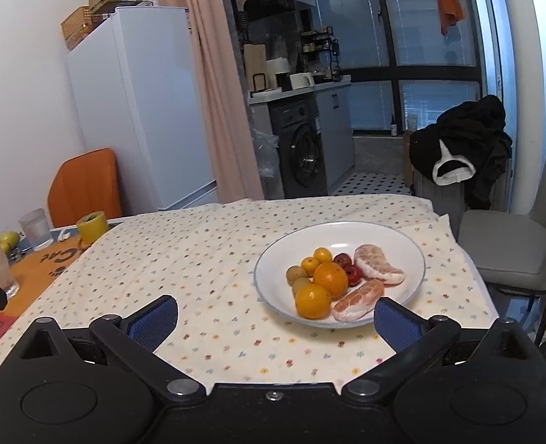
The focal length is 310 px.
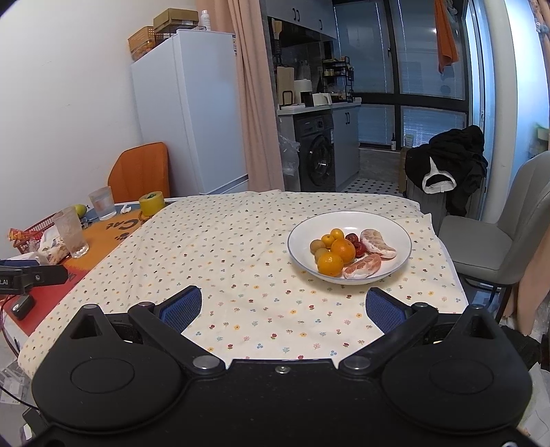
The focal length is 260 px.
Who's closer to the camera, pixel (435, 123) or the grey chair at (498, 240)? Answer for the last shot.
The grey chair at (498, 240) is nearer.

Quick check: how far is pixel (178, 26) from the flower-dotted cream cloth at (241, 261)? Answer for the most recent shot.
126.1 centimeters or so.

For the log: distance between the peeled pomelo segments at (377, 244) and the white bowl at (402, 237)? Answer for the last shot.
About 4.7 centimeters.

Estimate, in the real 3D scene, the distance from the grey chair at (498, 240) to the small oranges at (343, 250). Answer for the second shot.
About 100.3 centimeters, straight-line.

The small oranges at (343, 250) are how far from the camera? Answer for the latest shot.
Close to 38.7 centimeters.

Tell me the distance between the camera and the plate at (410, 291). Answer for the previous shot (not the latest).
That's 29.8 centimeters.

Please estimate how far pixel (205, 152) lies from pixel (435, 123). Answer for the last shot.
About 237.1 centimeters apart.

